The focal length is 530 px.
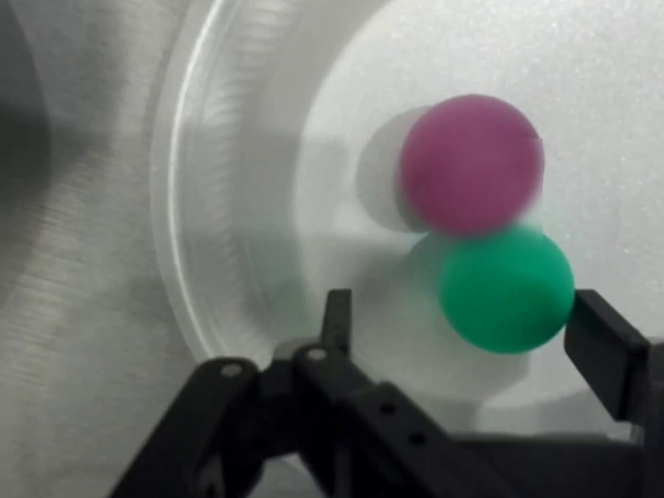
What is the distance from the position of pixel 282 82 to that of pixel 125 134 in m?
0.052

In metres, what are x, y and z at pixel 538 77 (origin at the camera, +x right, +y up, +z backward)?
(0.064, 0.053, -0.163)

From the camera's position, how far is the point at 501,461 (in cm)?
8.9

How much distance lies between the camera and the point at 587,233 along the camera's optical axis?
0.180m

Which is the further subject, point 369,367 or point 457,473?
point 369,367

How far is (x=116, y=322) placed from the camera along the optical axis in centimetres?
18.6

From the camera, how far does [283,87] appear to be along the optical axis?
0.508ft

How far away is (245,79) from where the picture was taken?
0.147 meters

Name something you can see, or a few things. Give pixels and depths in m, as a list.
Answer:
- green ball [508,297]: 0.151 m
- pink ball [472,163]: 0.138 m

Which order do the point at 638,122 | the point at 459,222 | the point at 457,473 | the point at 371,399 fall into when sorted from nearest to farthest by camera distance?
1. the point at 457,473
2. the point at 371,399
3. the point at 459,222
4. the point at 638,122

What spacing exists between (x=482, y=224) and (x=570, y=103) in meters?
0.055

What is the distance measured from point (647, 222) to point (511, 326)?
0.070 m

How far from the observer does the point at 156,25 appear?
6.17 inches

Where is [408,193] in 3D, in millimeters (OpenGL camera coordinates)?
(23, 16, -156)

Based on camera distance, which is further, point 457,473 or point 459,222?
point 459,222

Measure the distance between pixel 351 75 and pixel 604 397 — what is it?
4.52 inches

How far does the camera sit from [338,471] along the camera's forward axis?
10.2 cm

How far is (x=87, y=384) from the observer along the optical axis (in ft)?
0.635
